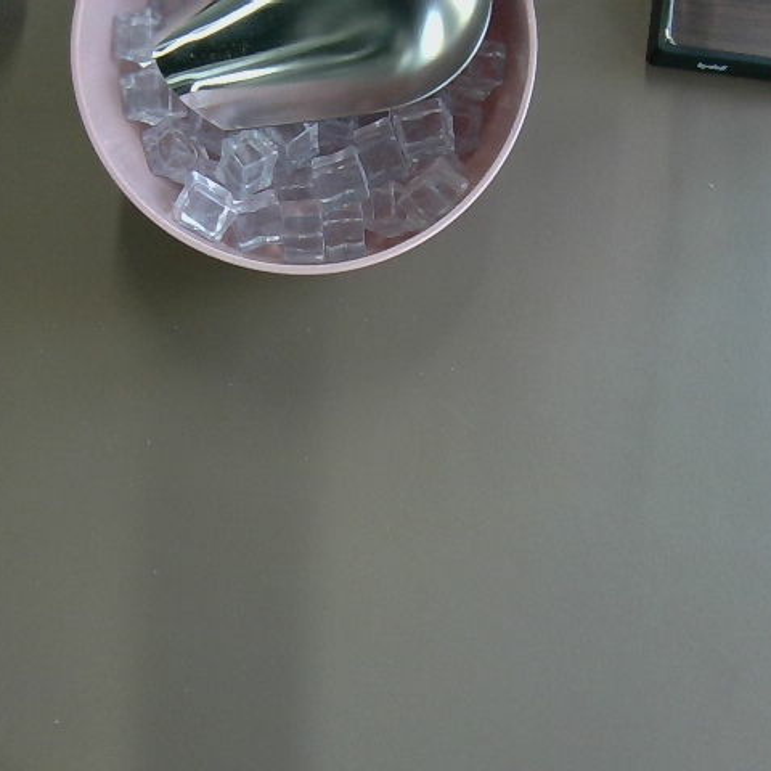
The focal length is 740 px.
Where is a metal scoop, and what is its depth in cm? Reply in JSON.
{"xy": [251, 63], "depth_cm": 31.9}
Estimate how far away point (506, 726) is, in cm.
39.0
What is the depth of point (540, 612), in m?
0.393
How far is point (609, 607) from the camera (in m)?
0.393
